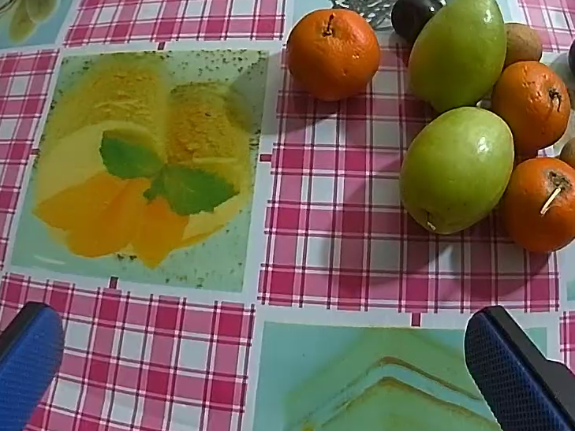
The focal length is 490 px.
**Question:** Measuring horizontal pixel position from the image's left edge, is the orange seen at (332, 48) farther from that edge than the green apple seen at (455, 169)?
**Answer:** no

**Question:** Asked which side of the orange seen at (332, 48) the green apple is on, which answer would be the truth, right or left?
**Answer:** right

